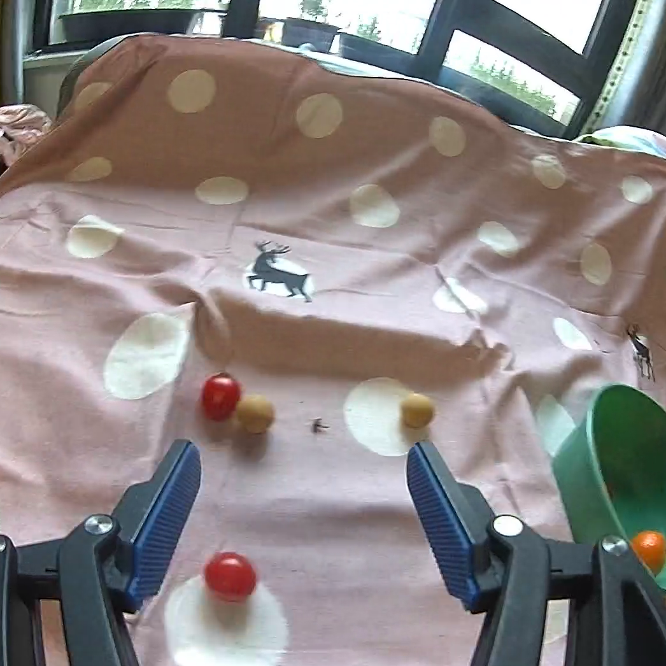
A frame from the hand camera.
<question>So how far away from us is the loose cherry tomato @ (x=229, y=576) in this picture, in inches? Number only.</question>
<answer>6.7</answer>
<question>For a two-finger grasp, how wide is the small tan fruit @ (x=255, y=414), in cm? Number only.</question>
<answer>2.6</answer>
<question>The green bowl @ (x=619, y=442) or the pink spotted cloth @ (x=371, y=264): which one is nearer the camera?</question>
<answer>green bowl</answer>
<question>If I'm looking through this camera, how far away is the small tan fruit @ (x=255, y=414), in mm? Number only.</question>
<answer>244</answer>
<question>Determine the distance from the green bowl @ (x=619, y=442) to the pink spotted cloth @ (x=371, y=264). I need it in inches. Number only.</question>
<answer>13.1</answer>
